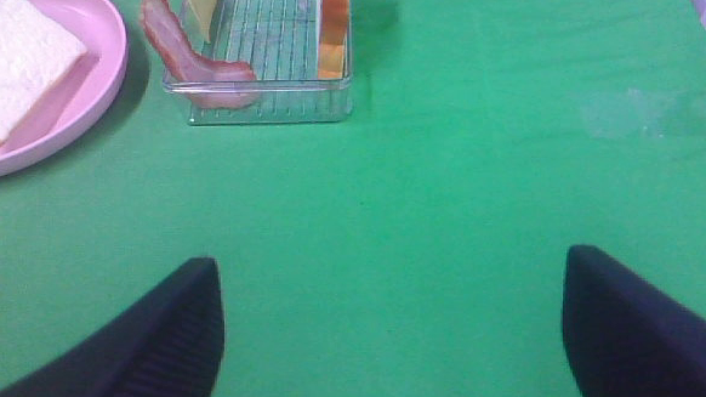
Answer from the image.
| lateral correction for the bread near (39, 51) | left |
